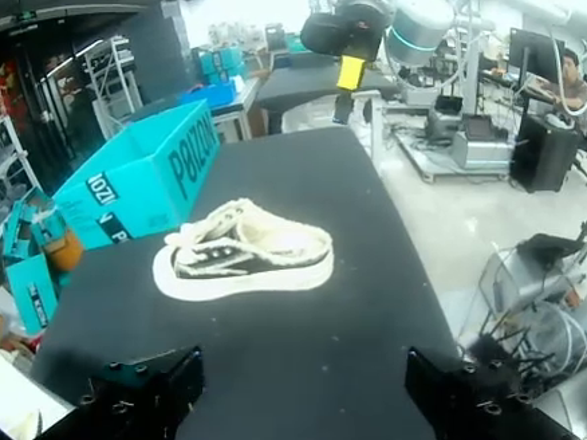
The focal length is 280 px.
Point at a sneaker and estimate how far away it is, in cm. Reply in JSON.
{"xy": [243, 250], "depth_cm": 30.9}
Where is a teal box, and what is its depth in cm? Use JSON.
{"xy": [136, 189], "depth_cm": 43.6}
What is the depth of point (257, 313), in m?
0.352
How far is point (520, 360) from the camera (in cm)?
74.3
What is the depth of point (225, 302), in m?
0.370
